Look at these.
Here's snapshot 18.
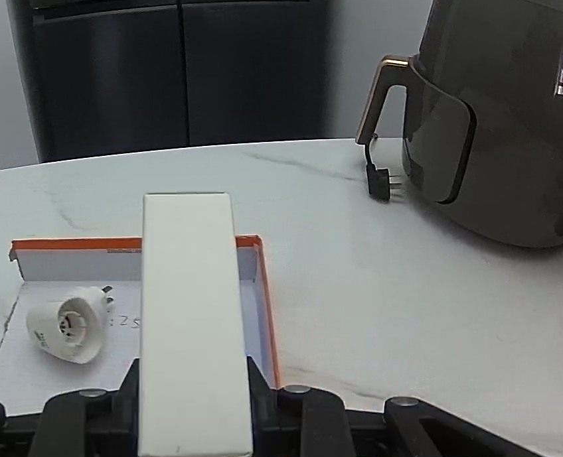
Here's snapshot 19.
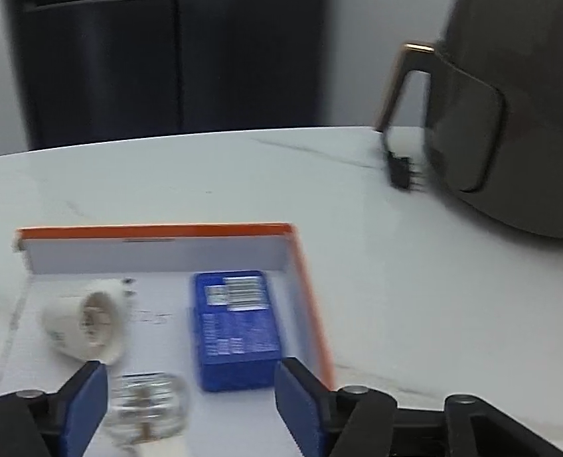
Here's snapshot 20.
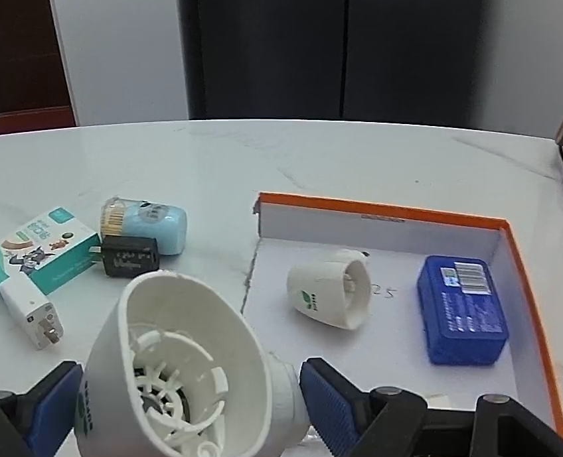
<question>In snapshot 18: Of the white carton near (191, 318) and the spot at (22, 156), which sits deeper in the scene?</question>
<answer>spot at (22, 156)</answer>
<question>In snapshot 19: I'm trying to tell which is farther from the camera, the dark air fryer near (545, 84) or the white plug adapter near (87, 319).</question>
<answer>dark air fryer</answer>
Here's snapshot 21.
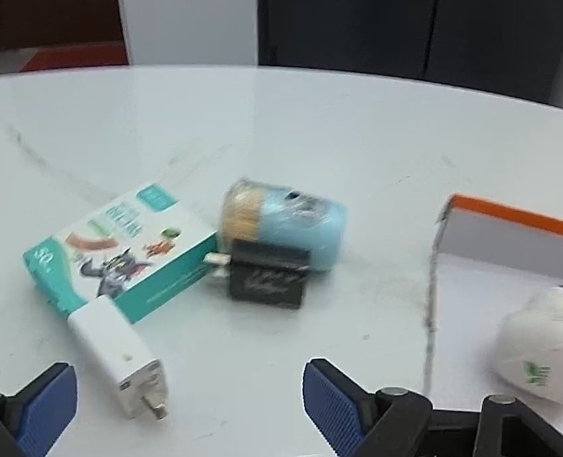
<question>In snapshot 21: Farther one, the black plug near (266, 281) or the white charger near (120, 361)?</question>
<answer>black plug</answer>
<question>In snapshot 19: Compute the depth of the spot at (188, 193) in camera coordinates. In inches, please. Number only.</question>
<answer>20.4</answer>
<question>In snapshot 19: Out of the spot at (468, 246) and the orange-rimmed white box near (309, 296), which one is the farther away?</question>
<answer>spot at (468, 246)</answer>
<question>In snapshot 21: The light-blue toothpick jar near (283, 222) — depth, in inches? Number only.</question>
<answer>11.2</answer>
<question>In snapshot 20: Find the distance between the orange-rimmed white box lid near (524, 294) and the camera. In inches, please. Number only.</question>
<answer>14.1</answer>
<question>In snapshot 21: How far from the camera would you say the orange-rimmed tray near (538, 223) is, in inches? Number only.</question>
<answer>11.5</answer>
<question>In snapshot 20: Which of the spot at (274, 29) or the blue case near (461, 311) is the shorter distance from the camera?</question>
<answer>blue case near (461, 311)</answer>
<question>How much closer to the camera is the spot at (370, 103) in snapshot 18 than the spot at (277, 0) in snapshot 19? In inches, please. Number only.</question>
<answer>27.5</answer>
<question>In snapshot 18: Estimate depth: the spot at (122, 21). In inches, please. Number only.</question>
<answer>47.5</answer>
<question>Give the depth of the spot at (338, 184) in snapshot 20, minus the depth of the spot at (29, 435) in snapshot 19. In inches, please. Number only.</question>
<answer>18.4</answer>
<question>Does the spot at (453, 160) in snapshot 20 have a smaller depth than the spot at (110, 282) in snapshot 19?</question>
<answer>no</answer>
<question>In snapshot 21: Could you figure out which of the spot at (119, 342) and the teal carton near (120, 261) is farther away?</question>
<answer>teal carton near (120, 261)</answer>
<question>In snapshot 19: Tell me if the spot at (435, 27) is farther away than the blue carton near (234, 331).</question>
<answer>yes</answer>
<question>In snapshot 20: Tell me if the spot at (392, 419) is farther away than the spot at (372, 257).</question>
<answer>no</answer>
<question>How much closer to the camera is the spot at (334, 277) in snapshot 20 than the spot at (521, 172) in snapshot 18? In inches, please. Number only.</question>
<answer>4.6</answer>
